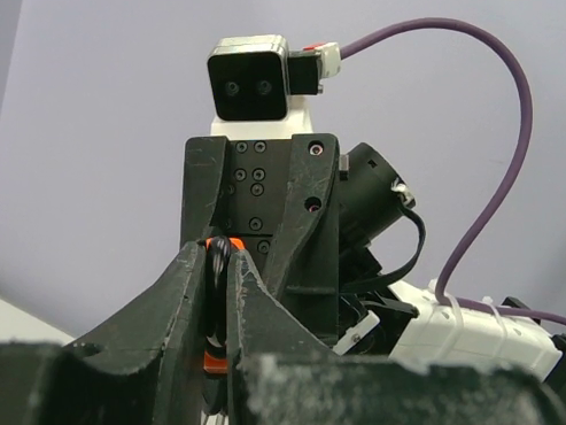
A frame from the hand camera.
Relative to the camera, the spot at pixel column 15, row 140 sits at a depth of 86 cm.
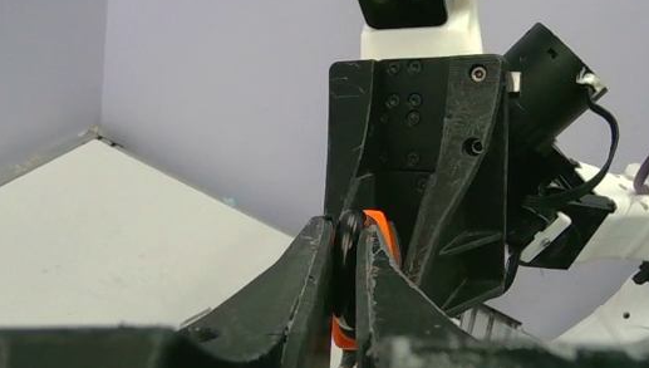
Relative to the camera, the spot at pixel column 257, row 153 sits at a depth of 92 cm.
